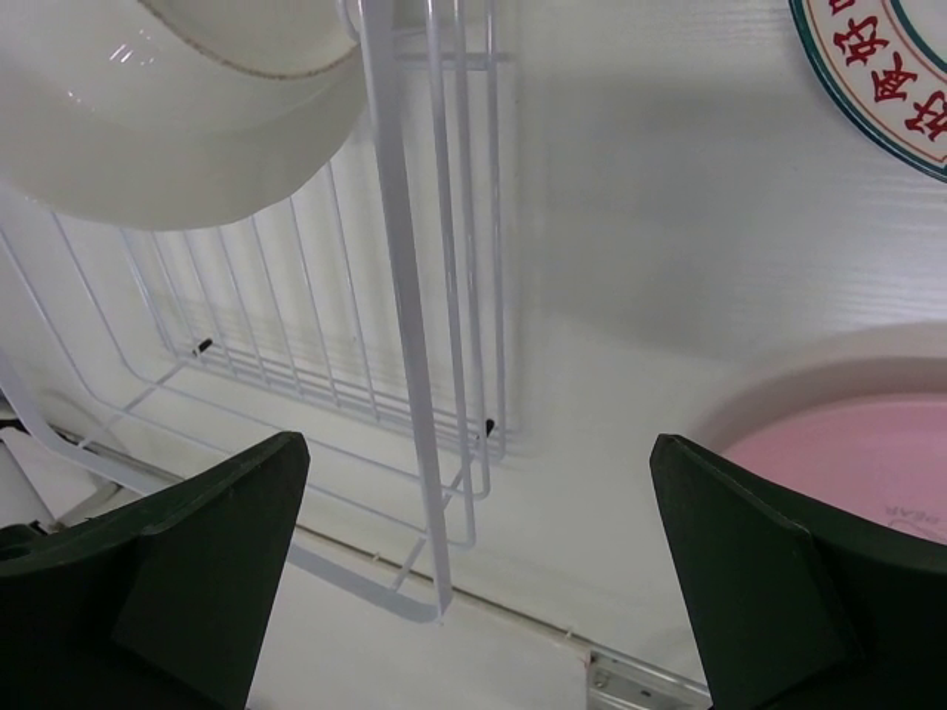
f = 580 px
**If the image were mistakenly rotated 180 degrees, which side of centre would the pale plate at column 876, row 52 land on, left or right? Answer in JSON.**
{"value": "left"}

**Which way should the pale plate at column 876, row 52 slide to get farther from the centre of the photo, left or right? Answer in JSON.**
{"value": "right"}

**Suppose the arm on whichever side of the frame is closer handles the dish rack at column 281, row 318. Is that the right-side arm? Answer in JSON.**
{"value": "no"}

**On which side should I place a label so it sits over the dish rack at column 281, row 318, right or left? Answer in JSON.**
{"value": "left"}

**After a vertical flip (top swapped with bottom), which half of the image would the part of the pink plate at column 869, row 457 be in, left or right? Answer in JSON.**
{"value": "right"}

